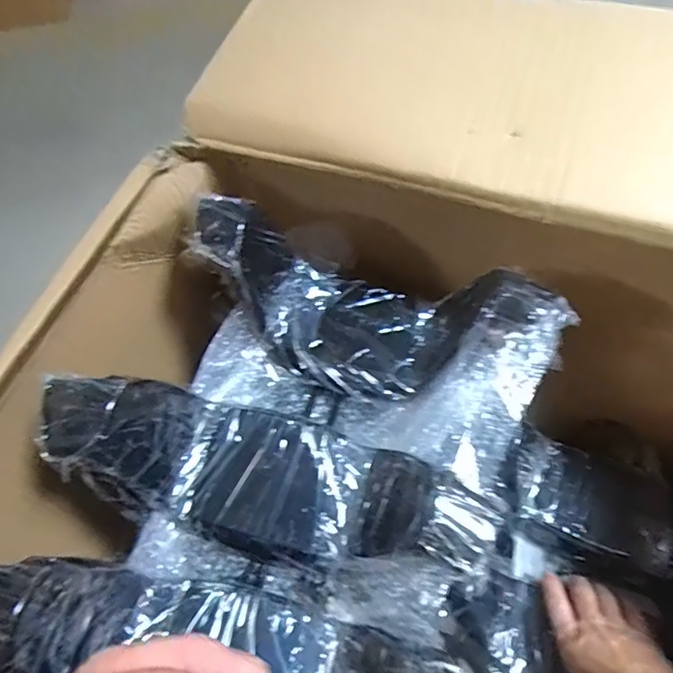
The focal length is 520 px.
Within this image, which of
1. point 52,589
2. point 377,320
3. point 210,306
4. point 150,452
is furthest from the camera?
point 210,306

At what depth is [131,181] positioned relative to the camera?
431 millimetres

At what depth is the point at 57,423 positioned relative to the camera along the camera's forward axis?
1.056 ft

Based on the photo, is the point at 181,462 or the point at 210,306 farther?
the point at 210,306

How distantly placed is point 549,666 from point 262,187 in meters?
0.558

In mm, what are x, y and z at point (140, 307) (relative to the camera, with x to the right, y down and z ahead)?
(-184, -27, 485)

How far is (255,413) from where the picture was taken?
1.440 ft

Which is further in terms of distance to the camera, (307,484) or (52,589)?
(307,484)

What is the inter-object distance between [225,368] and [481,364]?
0.226 metres

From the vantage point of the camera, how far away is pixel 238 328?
1.551ft

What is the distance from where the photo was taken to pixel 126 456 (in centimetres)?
34.9

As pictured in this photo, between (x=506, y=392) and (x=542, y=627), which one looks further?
(x=542, y=627)

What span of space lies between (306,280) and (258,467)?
187 millimetres

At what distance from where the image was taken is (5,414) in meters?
0.369

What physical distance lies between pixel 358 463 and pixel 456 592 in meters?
0.172

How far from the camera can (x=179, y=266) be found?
51.5 cm

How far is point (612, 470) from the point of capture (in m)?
0.606

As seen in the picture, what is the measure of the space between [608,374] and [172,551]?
0.547 m

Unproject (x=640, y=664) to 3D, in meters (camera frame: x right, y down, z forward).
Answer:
(0.258, 0.278, 0.438)

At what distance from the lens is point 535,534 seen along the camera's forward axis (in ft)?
1.926

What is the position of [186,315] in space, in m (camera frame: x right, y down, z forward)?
(-0.158, -0.022, 0.544)

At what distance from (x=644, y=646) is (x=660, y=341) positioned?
297mm

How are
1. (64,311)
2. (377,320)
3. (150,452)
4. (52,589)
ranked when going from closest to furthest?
(52,589) < (150,452) < (64,311) < (377,320)
